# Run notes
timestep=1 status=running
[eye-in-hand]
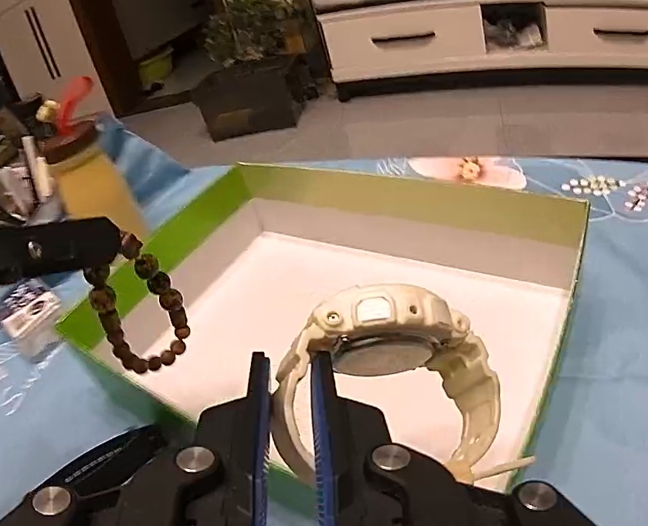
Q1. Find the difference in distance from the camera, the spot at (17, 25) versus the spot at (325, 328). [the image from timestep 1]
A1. Just about 2.10 m.

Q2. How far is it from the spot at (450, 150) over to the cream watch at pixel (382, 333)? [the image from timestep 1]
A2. About 1.36 m.

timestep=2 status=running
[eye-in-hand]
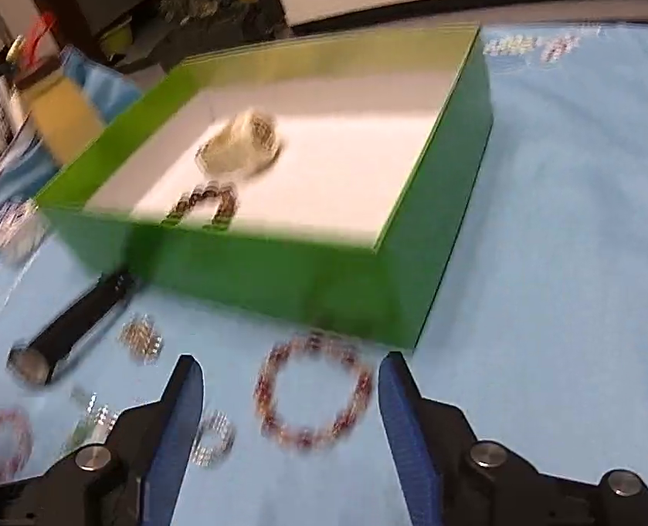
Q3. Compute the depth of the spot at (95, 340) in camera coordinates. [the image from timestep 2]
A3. About 0.29 m.

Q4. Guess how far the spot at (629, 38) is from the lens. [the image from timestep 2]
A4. It's roughly 0.36 m from the lens.

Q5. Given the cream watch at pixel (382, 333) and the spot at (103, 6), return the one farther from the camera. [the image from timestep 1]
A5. The spot at (103, 6) lies farther out.

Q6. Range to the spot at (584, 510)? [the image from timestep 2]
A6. The spot at (584, 510) sits about 0.07 m away.

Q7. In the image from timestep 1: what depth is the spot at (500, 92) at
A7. The depth is 1.62 m.

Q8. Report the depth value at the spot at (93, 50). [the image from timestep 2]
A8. That's 2.47 m.

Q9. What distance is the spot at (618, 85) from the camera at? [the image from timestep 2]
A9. 0.31 m.

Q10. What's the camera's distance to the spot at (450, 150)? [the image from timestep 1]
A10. Estimated at 1.38 m.

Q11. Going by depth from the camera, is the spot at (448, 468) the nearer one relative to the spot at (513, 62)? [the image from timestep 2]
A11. Yes.

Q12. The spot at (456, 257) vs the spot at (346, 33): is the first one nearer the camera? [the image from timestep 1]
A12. Yes.

